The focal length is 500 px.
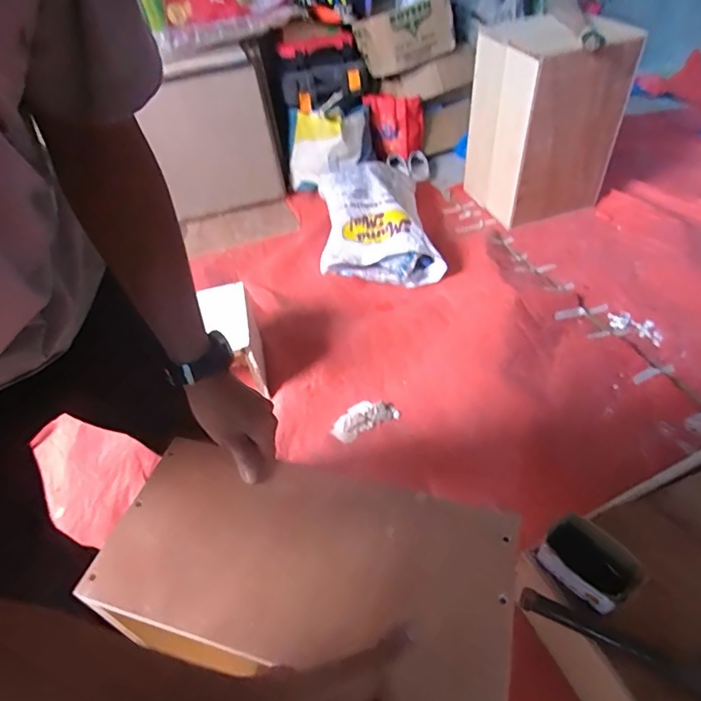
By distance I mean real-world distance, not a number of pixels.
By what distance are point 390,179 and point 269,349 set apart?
844 mm

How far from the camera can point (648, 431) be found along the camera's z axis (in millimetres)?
1268

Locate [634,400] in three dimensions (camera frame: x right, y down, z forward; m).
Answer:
(0.768, 0.136, 1.343)

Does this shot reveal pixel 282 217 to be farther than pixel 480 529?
Yes

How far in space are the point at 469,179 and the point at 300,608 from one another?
1995 mm

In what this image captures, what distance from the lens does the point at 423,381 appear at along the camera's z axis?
1.427 metres

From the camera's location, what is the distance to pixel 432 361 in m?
1.465

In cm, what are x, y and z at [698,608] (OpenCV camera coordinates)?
(59.2, 43.8, 84.5)

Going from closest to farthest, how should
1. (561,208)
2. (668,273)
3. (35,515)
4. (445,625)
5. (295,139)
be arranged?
1. (445,625)
2. (35,515)
3. (668,273)
4. (561,208)
5. (295,139)

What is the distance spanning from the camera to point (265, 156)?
2169 mm

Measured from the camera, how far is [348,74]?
2.151 meters

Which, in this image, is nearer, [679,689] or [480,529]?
[480,529]

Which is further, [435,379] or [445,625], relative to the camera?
[435,379]

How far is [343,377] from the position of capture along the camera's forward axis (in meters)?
1.459

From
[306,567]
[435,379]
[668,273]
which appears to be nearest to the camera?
[306,567]

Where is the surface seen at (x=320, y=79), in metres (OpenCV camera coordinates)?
(-0.130, -1.181, 2.162)

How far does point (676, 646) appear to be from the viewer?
0.788 m

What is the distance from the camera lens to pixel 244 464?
556mm

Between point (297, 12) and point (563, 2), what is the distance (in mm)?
1001

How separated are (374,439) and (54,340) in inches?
37.65

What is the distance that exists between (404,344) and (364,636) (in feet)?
3.738

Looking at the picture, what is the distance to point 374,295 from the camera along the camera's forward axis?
1.749 meters

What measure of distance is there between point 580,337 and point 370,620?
1.272 meters
